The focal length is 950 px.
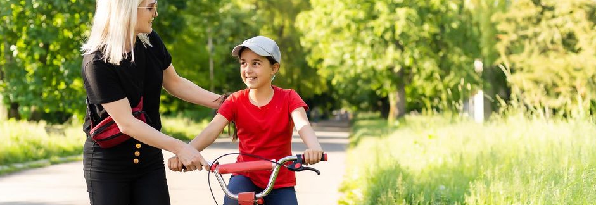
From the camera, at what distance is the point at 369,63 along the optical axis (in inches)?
1437

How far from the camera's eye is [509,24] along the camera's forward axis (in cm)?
3738

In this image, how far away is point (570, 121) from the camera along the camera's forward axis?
1220 centimetres

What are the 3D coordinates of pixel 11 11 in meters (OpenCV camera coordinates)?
(-6.92, -2.21, 22.96)

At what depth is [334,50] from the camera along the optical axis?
3763 centimetres

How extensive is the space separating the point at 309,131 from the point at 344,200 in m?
6.60

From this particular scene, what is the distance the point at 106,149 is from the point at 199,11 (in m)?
31.3

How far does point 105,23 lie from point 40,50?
20.2 m

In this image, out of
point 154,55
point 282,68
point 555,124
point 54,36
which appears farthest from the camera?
point 282,68

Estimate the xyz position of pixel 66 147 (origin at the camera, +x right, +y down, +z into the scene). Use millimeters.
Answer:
(-5135, 992, 21104)

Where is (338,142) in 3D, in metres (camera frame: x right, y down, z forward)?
(1.40, 1.39, 32.81)

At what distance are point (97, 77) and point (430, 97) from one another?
161ft

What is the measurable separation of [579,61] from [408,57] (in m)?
7.89

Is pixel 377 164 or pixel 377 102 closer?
pixel 377 164

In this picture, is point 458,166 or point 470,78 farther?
point 470,78

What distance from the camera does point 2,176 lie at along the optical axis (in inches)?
587

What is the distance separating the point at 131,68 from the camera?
4284 millimetres

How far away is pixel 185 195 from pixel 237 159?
7.45 metres

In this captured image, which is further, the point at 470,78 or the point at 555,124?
the point at 470,78

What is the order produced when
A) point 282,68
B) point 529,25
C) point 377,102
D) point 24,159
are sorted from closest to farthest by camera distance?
point 24,159
point 529,25
point 282,68
point 377,102

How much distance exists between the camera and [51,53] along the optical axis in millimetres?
25556

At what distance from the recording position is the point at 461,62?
38569 millimetres

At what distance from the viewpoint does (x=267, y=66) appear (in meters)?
4.63
